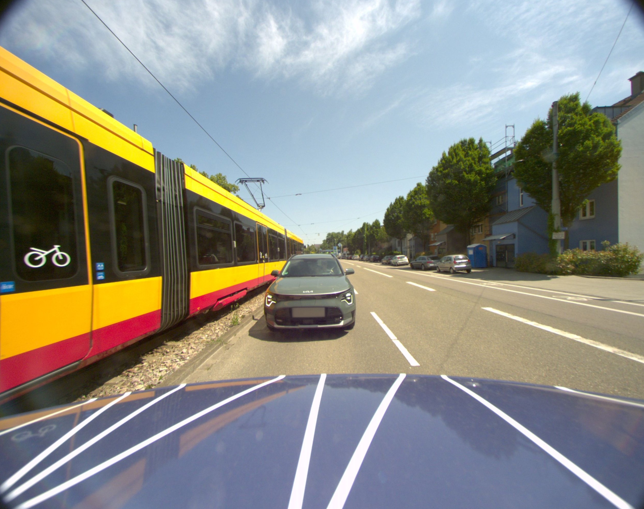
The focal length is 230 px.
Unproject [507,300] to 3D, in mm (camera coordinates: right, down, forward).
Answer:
(6306, 1559, 7899)

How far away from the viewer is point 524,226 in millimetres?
18566

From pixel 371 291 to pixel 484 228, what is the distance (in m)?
23.5

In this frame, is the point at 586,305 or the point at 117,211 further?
the point at 586,305

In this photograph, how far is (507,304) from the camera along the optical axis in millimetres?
7274

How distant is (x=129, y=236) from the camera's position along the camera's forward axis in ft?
10.9

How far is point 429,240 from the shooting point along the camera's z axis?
40.8 meters

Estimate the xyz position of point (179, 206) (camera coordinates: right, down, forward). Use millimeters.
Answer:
(-2654, -895, 4400)

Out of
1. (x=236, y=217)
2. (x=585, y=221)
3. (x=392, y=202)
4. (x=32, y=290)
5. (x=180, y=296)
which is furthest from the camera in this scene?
(x=392, y=202)

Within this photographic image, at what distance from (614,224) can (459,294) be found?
1426cm

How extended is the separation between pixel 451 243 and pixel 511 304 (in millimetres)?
25104

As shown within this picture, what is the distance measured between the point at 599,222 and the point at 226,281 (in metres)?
22.7

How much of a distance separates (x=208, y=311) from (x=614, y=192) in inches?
911

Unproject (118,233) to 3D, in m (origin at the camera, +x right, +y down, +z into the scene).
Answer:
(-2.69, -0.28, 3.12)

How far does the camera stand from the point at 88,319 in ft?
8.48

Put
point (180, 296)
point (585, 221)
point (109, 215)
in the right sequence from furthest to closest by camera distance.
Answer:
point (585, 221), point (180, 296), point (109, 215)

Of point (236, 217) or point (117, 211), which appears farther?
point (236, 217)

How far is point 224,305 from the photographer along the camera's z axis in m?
5.99

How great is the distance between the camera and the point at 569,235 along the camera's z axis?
17082 mm

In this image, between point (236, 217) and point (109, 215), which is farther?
point (236, 217)

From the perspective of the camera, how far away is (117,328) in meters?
2.95

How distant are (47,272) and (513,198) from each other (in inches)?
1092

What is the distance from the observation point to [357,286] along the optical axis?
11773 millimetres
